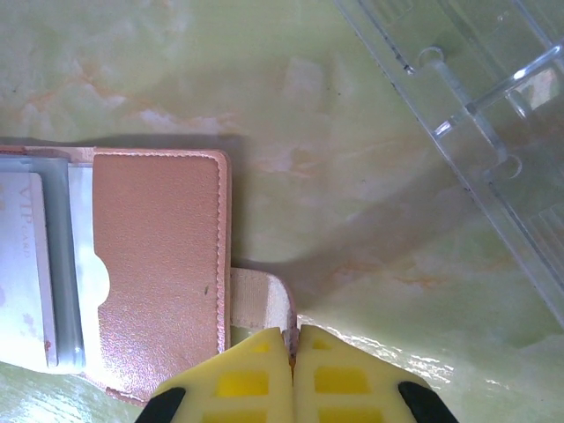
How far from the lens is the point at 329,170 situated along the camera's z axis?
4.40 inches

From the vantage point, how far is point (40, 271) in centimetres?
14.1

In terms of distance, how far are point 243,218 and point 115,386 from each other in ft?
0.293

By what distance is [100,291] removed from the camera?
135mm

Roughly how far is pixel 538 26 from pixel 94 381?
19.8 cm

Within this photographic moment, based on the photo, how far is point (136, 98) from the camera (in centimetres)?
13.2

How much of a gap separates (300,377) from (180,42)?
0.117 m

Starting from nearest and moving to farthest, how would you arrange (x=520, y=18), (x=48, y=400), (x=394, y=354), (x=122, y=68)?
(x=520, y=18), (x=394, y=354), (x=122, y=68), (x=48, y=400)

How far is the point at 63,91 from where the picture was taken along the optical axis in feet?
0.470

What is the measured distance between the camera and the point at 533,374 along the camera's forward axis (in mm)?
100

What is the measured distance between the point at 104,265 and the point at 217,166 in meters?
0.062

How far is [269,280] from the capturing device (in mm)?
122

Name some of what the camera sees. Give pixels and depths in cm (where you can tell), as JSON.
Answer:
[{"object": "holder", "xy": [159, 264], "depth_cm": 12.3}, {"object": "clear plastic tray", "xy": [476, 115]}]

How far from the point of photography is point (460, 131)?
9.8 centimetres

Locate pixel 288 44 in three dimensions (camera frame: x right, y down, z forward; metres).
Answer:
(0.001, -0.054, 0.111)

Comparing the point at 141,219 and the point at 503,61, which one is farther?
the point at 141,219

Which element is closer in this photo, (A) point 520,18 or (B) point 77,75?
(A) point 520,18

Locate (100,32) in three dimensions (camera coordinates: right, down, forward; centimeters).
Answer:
(-7.3, -7.1, 13.4)
